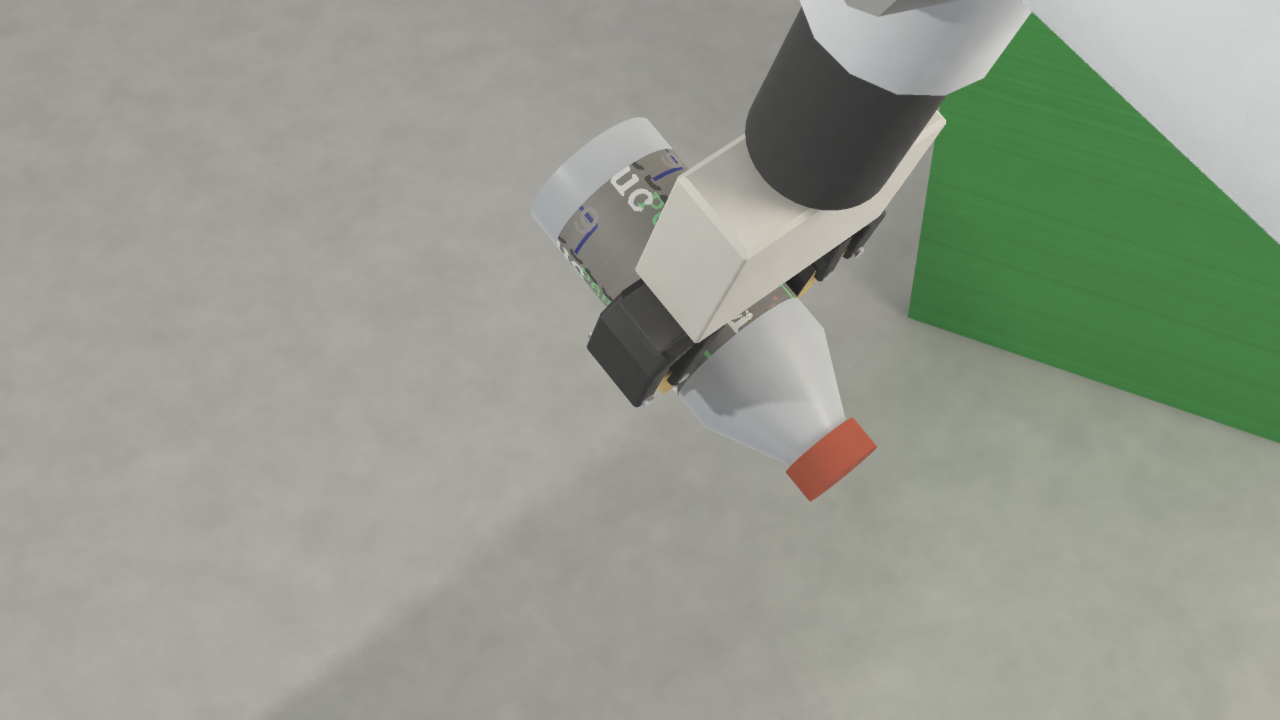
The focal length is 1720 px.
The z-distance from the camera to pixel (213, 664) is 170.2 cm.
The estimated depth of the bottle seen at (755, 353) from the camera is 57.2 cm.
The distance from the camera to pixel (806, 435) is 57.9 cm.
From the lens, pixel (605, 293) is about 59.6 cm away.
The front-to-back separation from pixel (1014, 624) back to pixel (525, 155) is 51.3 cm.
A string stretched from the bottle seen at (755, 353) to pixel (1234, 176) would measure 31.6 cm.
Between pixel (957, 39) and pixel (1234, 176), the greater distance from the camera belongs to pixel (957, 39).
